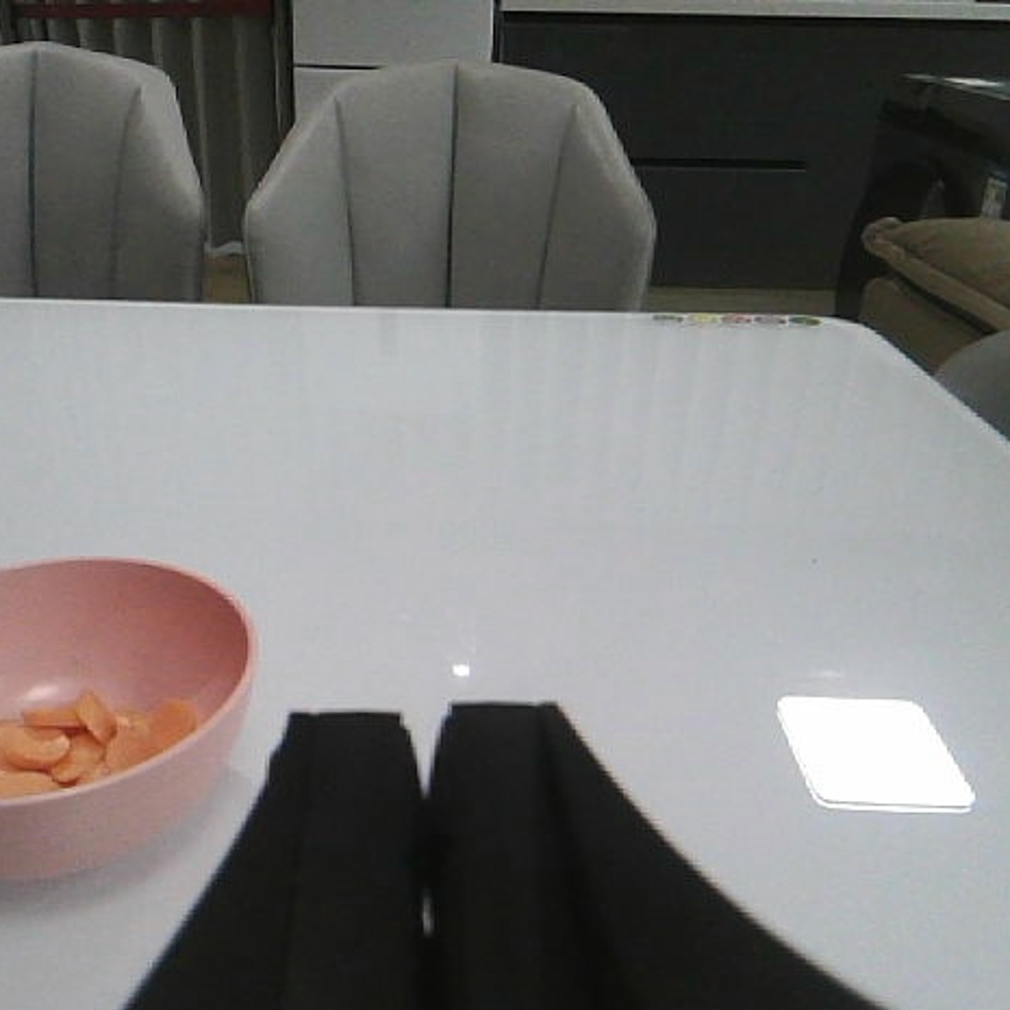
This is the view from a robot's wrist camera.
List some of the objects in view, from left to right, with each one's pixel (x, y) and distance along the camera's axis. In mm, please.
1. orange carrot slice: [59, 715], 386 mm
2. orange carrot slice: [85, 752], 382 mm
3. orange carrot slice: [90, 707], 386 mm
4. orange carrot slice: [131, 743], 367 mm
5. orange carrot slice: [170, 722], 388 mm
6. gray upholstered chair: [446, 183], 1310 mm
7. brown cushion: [919, 326], 1463 mm

